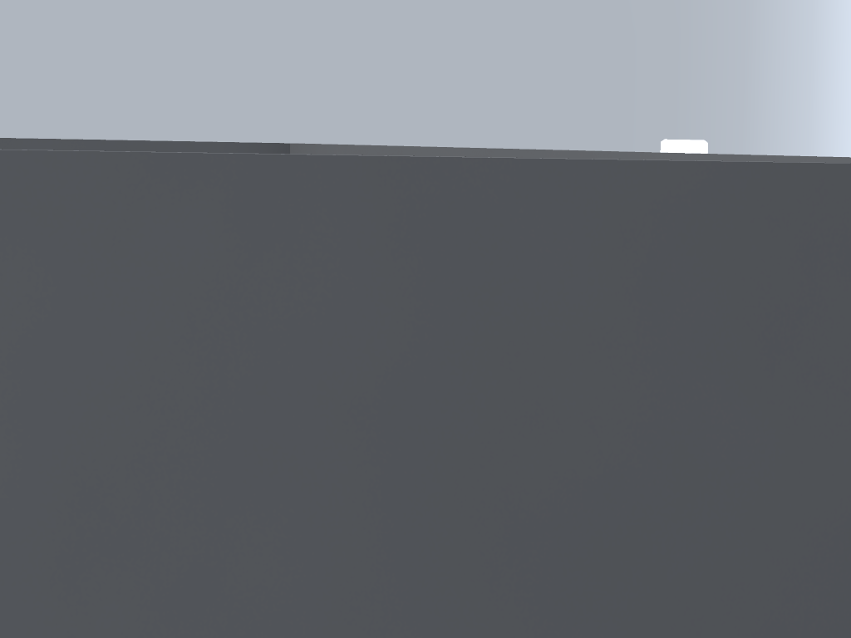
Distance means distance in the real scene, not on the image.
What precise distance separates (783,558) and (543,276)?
0.264 feet

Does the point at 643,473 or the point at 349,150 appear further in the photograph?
the point at 349,150

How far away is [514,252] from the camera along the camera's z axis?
48.3cm

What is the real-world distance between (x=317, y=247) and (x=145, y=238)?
33mm

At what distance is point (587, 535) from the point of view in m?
0.495

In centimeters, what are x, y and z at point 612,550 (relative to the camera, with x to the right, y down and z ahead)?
(3.5, 4.3, 49.9)

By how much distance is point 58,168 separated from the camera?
1.425ft

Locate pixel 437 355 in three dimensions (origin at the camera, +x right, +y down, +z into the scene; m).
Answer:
(0.002, 0.007, 0.475)

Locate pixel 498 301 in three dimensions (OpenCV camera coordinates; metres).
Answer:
(0.013, -0.003, 0.481)

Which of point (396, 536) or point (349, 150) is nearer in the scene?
point (396, 536)

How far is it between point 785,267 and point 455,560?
0.091m

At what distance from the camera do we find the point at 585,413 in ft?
1.619

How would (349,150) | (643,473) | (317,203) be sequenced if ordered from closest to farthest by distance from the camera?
(317,203) → (643,473) → (349,150)

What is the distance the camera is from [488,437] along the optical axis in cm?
48.2

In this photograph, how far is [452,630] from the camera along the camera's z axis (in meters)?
0.481

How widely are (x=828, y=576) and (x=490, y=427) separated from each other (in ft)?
0.286

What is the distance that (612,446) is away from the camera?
497 mm

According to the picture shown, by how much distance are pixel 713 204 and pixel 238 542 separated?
4.57 inches

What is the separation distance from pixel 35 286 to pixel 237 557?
0.198 ft

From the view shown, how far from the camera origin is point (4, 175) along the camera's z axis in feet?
1.409

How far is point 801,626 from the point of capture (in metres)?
0.524

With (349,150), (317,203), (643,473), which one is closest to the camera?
(317,203)
